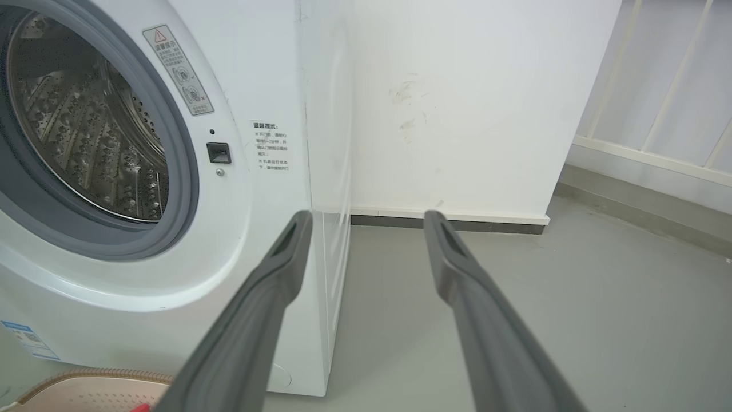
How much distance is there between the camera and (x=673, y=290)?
30.67 inches

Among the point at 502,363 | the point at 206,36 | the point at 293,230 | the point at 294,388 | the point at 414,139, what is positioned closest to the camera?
the point at 502,363

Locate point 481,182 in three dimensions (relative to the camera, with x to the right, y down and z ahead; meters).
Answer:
(0.389, -0.070, 0.947)

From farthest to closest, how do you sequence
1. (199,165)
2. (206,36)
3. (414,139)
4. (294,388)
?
(414,139) > (294,388) > (199,165) > (206,36)

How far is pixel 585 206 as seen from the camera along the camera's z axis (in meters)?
1.206

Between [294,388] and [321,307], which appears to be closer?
[321,307]

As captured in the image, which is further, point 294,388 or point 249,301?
point 294,388

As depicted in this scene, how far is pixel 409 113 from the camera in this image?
0.858 m

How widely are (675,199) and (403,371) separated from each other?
4.786ft

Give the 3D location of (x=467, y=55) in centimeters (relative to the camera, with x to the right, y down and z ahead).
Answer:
(28.4, -41.1, 77.7)

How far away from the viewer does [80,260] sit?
402 millimetres

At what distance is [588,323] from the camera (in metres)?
0.689

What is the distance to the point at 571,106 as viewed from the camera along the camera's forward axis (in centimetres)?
82.4

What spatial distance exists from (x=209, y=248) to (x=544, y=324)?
762mm

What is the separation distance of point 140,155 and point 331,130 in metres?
0.575

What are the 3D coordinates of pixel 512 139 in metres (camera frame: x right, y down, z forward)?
(0.461, -0.198, 0.878)

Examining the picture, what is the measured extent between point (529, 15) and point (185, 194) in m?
0.898

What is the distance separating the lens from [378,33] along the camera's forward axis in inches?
30.05

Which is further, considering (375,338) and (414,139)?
(414,139)

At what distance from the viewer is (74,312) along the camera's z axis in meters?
0.432

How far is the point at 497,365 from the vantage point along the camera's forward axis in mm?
62

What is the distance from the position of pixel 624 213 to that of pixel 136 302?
1606 mm

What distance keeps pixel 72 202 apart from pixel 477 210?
1.040 metres
